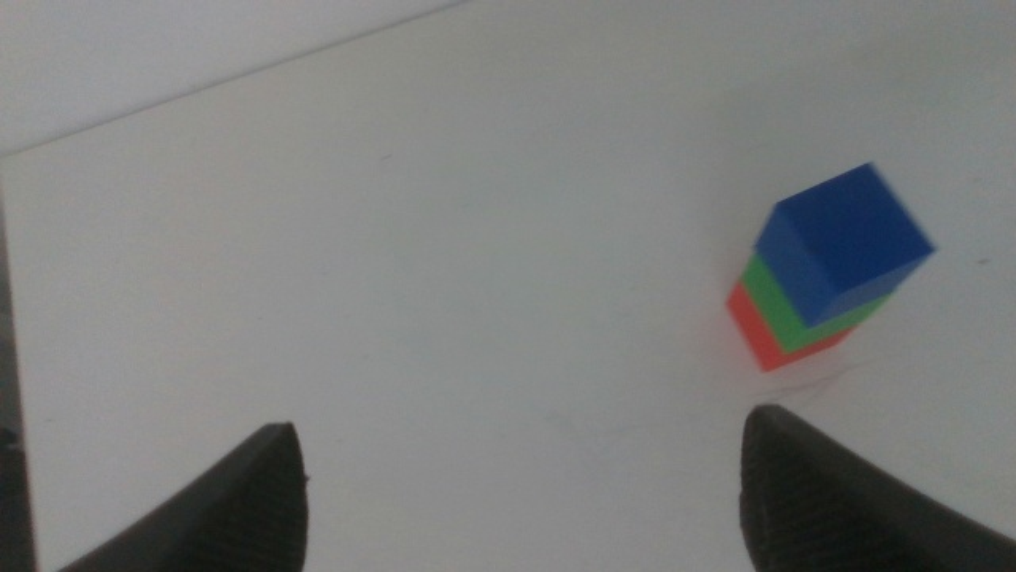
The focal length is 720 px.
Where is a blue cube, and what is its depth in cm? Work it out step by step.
Position in the image: (842, 247)
Opposite edges: (780, 284), (899, 204)
Apparent span = sqrt((899 - 780)^2 + (284 - 204)^2) = 143 px
True span ≈ 6.6 cm
Depth = focal length * true span / apparent span = 720 * 6.6 / 143 = 33.2 cm
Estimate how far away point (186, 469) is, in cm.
47.7
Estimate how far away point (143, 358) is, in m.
0.511
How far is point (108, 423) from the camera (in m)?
0.497
